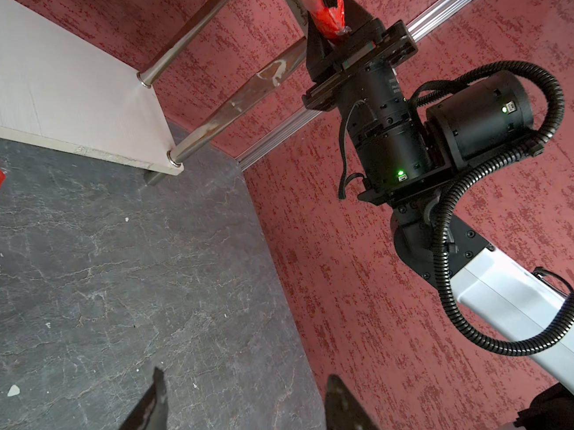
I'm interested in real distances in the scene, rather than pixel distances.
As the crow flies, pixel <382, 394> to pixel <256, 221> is 49 centimetres.
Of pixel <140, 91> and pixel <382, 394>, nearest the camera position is pixel <140, 91>.
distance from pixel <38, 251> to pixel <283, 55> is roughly 38 centimetres
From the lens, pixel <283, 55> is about 42 centimetres away.
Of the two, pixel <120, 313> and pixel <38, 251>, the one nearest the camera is pixel <38, 251>.
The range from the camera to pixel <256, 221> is 82 centimetres.
